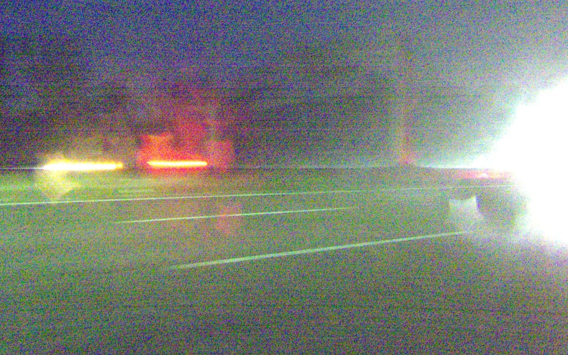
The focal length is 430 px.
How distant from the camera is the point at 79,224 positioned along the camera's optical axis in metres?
7.82

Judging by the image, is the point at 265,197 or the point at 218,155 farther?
the point at 218,155

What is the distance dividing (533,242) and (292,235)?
161 inches

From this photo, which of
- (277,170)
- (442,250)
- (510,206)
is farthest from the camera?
(277,170)

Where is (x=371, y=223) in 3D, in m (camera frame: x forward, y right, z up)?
(9.09, 1.80, -0.90)

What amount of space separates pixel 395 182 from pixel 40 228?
51.5 ft

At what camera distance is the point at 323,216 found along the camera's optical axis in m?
9.78

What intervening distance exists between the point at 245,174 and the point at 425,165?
10242 mm

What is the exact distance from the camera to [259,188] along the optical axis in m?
15.9

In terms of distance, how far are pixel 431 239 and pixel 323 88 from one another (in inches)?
889

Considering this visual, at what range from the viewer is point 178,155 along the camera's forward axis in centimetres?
1949

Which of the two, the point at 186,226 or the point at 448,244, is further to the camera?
the point at 186,226

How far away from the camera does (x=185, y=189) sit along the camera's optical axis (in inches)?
562

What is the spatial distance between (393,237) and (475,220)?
3.32 meters

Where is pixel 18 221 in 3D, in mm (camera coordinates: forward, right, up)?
(7940, -5112, -818)

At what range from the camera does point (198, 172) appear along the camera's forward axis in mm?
14884

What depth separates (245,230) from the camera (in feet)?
26.1

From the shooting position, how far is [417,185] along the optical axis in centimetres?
2011

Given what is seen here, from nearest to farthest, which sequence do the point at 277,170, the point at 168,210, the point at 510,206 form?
the point at 168,210 → the point at 510,206 → the point at 277,170

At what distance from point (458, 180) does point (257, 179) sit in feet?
39.4

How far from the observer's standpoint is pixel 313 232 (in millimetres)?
7989

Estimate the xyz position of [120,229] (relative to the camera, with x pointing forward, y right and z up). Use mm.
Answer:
(7618, -2954, -895)

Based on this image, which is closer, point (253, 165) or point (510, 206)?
point (510, 206)
